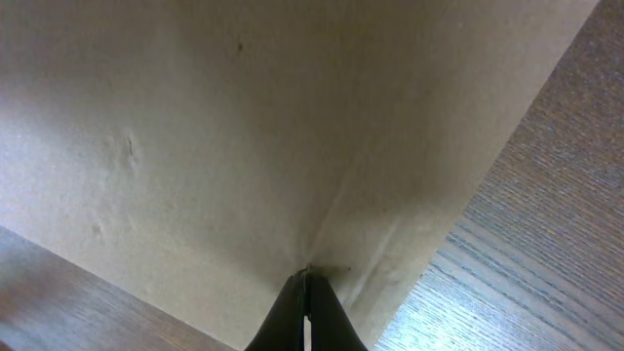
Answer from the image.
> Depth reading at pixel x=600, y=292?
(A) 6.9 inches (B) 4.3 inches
A
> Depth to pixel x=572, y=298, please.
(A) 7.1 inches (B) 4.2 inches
A
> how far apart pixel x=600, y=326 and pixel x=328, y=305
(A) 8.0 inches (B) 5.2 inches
A
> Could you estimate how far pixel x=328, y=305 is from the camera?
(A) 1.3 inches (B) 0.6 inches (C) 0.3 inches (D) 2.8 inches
D
